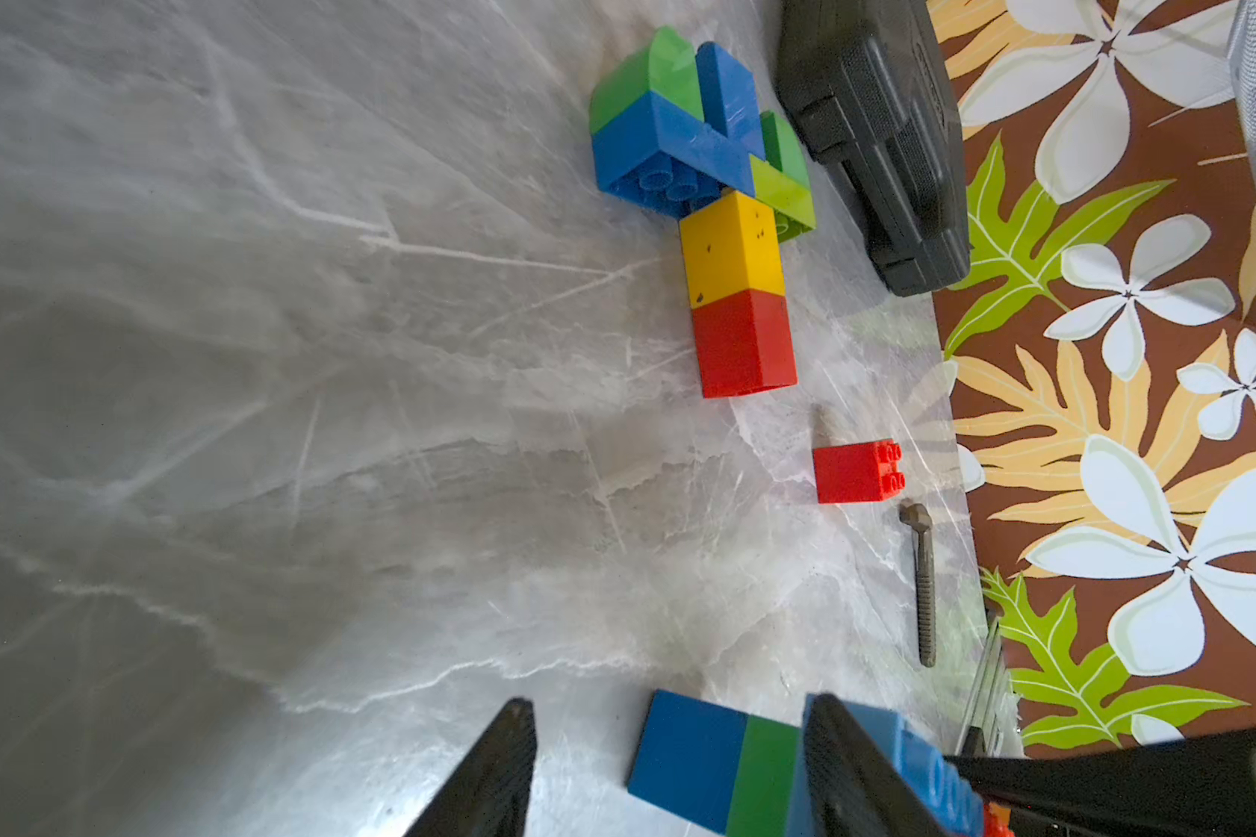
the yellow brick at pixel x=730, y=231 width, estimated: 1.7 in
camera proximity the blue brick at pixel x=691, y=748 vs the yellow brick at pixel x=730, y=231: The blue brick
